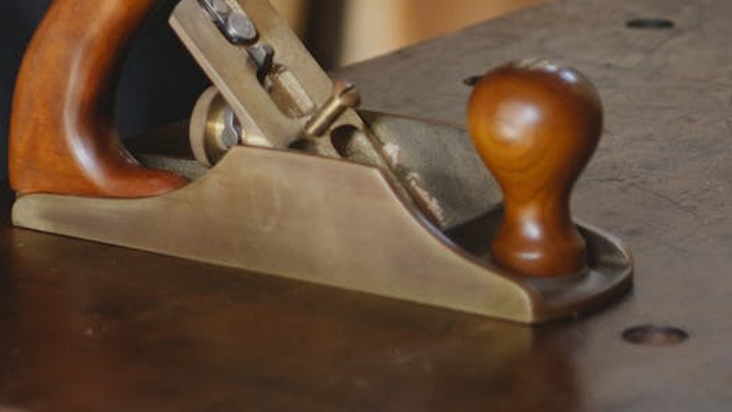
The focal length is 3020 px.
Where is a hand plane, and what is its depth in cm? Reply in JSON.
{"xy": [293, 145], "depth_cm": 104.7}
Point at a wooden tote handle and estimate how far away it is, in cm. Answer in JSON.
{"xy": [82, 51], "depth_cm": 109.0}
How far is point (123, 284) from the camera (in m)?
1.02
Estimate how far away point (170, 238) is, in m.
1.05
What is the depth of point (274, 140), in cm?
104.2
